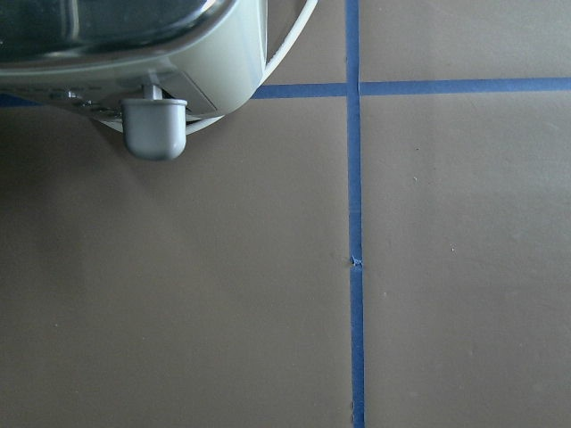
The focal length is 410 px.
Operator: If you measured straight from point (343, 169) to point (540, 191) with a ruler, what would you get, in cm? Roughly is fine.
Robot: Approx. 16 cm
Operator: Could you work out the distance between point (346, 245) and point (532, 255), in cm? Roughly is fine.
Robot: Approx. 15 cm
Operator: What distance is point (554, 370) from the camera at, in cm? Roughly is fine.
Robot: Approx. 34 cm
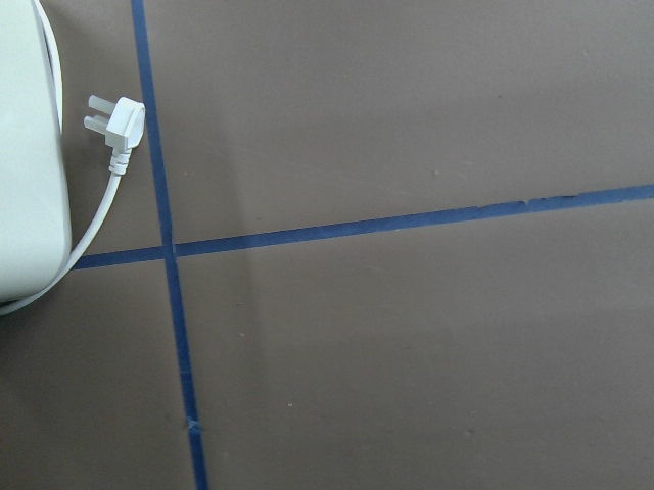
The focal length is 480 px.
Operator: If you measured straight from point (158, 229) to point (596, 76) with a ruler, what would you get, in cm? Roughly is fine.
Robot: Approx. 34 cm
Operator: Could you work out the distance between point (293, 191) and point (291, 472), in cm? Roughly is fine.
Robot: Approx. 21 cm
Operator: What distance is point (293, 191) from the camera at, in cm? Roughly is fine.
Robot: Approx. 36 cm
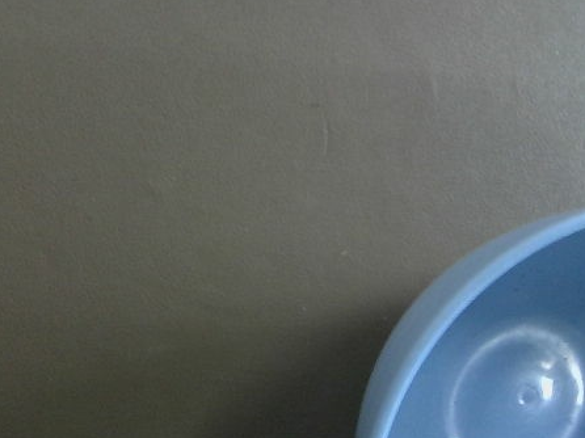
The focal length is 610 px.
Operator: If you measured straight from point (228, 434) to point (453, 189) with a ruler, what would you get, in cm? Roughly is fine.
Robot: Approx. 10 cm
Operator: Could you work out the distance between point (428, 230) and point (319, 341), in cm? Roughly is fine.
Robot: Approx. 5 cm
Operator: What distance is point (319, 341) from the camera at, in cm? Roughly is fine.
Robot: Approx. 18 cm
